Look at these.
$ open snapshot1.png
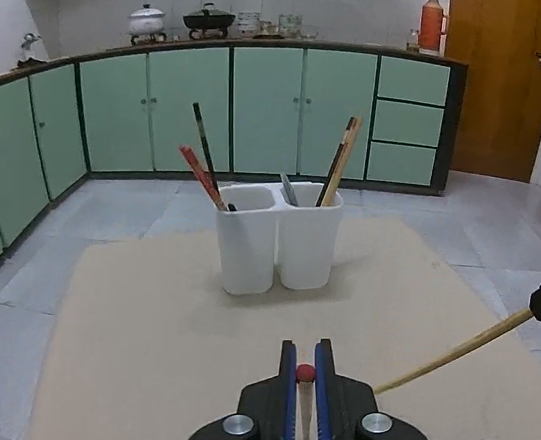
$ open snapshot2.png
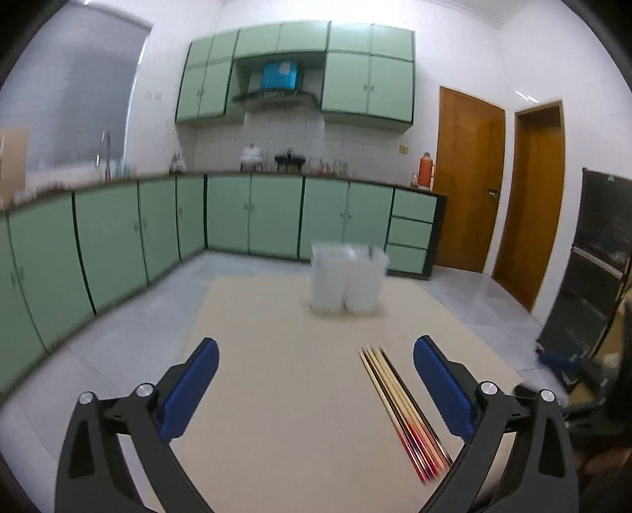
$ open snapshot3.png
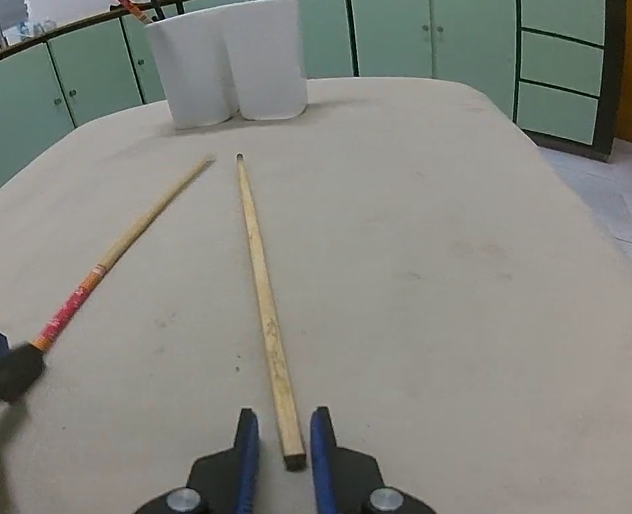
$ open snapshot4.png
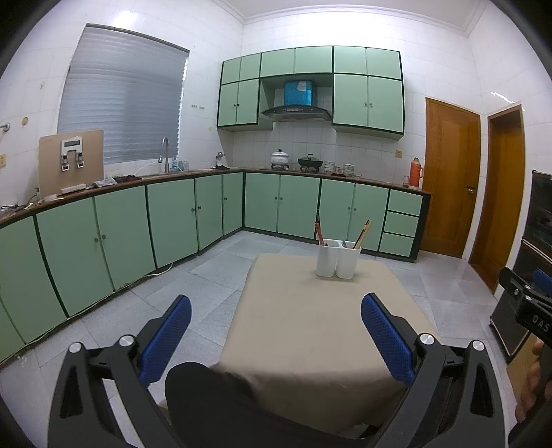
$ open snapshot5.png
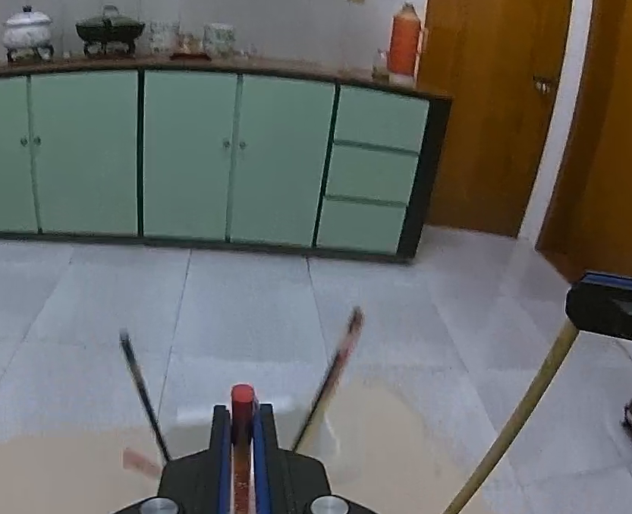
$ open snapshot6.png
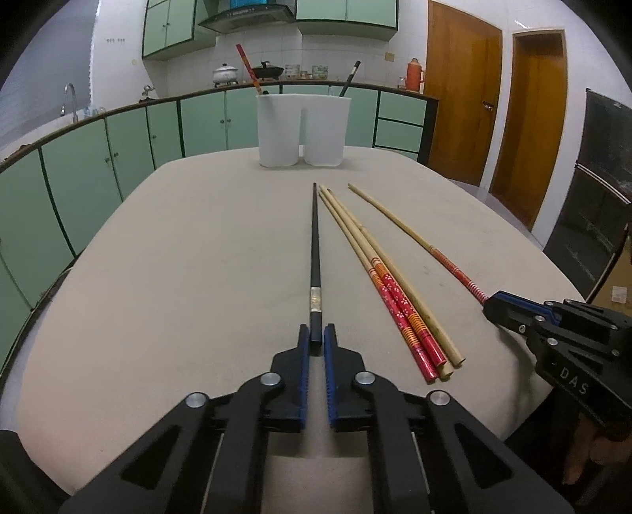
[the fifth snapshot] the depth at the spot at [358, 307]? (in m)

1.75

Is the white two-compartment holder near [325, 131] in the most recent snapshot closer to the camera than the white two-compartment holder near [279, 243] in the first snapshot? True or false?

True

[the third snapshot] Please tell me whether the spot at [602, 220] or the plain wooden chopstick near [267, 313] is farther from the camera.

spot at [602, 220]

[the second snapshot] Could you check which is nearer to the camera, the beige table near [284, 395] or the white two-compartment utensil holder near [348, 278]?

beige table

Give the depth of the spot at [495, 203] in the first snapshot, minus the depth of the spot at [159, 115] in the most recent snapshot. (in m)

0.66

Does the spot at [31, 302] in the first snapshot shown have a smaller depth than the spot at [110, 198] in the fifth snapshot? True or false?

True

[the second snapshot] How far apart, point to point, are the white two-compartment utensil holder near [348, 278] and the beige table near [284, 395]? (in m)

0.26

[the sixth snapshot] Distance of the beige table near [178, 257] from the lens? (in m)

0.18

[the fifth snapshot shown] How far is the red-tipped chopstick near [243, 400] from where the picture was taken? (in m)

0.11

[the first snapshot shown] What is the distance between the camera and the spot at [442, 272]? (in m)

0.52

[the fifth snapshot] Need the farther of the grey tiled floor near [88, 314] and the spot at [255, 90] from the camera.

spot at [255, 90]

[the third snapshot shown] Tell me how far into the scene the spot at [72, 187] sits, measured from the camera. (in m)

0.33

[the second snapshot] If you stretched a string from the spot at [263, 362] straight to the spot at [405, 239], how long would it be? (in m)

1.84

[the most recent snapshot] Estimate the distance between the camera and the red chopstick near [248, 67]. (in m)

0.24

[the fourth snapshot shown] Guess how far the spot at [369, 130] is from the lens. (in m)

1.93

